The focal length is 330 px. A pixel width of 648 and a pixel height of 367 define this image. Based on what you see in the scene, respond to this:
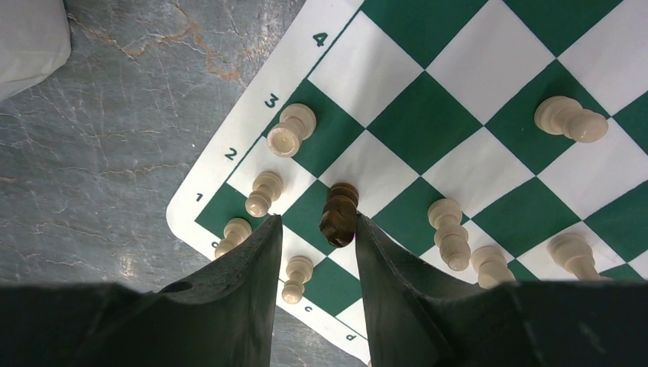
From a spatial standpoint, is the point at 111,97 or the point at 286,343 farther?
the point at 286,343

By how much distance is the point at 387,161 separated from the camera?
16.4 cm

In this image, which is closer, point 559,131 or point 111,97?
point 559,131

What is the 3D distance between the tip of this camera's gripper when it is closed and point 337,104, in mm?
56

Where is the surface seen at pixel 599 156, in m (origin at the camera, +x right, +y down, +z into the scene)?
(0.125, -0.013, 0.148)

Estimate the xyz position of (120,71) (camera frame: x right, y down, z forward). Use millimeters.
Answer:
(-102, -57, 164)

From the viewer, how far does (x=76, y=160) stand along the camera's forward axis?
19.4 cm

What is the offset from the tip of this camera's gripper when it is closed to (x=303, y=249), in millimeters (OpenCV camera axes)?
(-9, 22, 49)

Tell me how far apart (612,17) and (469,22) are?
0.169 feet

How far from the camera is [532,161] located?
0.501 ft

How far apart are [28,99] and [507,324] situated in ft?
0.79

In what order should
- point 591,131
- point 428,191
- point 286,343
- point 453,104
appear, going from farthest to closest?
point 286,343, point 428,191, point 453,104, point 591,131

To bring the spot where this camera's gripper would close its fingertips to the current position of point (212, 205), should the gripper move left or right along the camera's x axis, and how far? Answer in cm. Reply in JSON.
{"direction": "left", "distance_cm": 6.2}

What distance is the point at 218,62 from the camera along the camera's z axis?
0.508 ft

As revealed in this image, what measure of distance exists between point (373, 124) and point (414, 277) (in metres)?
0.09

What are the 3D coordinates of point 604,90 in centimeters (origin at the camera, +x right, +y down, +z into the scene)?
(11.7, -3.9, 13.6)

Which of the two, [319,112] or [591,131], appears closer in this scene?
[591,131]

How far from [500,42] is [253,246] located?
0.12 meters

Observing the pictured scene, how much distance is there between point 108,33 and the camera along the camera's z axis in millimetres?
156

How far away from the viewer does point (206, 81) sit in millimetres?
160

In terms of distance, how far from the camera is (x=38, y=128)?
187 mm

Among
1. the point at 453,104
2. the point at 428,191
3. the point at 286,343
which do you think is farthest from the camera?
the point at 286,343

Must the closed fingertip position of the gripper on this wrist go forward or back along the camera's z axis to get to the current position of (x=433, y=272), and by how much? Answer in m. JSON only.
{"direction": "back", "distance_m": 0.065}

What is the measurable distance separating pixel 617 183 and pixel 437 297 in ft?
0.48

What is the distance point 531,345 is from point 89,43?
8.04 inches

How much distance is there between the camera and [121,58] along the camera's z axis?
0.527ft

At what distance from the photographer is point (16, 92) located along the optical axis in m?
0.16
